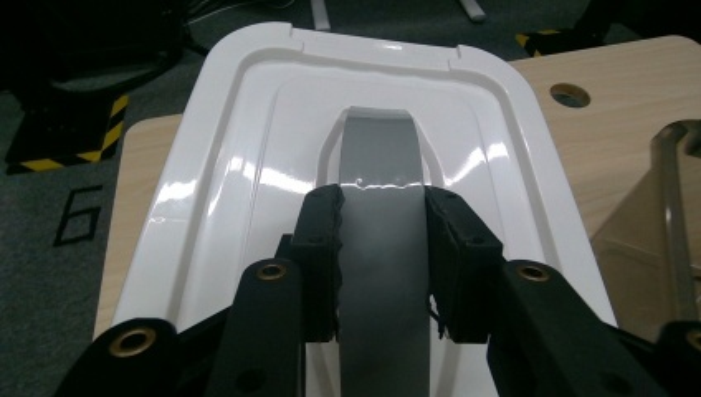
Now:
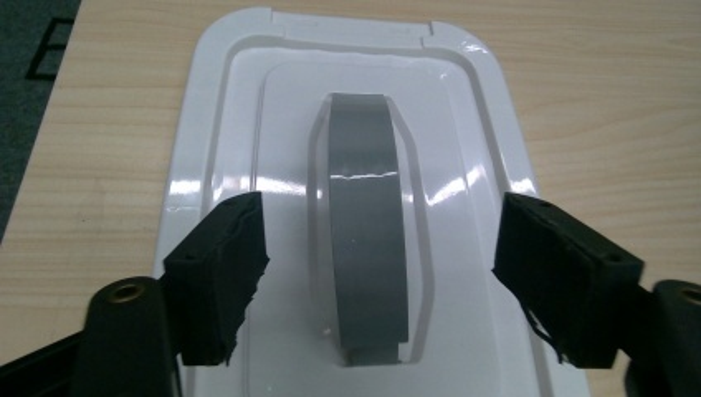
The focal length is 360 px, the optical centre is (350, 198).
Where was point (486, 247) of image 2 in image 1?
hidden
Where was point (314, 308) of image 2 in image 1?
out of view
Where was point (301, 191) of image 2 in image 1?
hidden
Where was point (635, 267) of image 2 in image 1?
on the gripper
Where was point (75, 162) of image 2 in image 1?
hidden
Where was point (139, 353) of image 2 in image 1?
on the gripper
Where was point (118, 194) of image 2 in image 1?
hidden
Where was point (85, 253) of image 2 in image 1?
out of view
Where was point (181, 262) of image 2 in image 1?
on the gripper
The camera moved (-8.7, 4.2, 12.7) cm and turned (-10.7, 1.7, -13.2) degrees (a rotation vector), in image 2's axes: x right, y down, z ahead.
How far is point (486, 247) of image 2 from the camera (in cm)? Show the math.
Match in image 1: hidden, so can't triangulate
Estimated depth ≈ 17.1 cm
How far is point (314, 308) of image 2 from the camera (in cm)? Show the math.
Match in image 1: out of view, so can't triangulate
Estimated depth ≈ 15.2 cm
